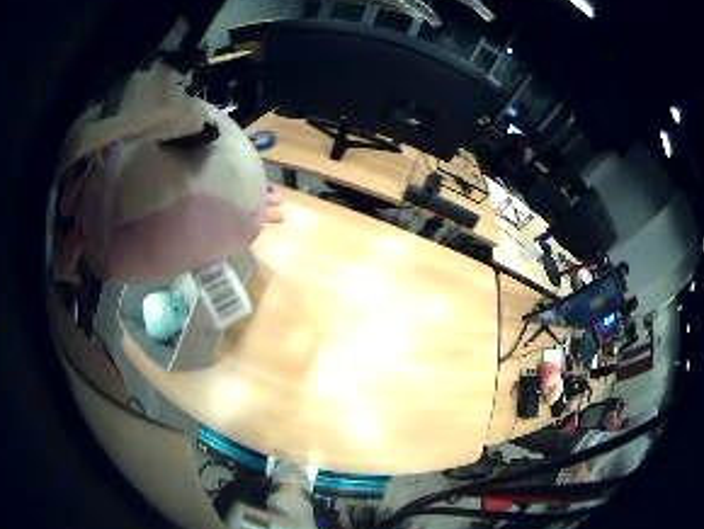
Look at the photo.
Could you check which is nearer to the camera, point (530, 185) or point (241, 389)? Between point (530, 185) and point (241, 389), the lens is nearest to point (241, 389).
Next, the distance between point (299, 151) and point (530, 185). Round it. Between point (299, 151) and point (530, 185), the distance is 2.10 meters.
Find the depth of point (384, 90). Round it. As far as I can tell, point (384, 90) is 0.43 meters from the camera.
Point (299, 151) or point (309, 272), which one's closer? Out of point (309, 272) and point (299, 151), closest to the camera is point (309, 272).
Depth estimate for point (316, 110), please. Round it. The estimated depth of point (316, 110) from the camera is 0.54 meters.
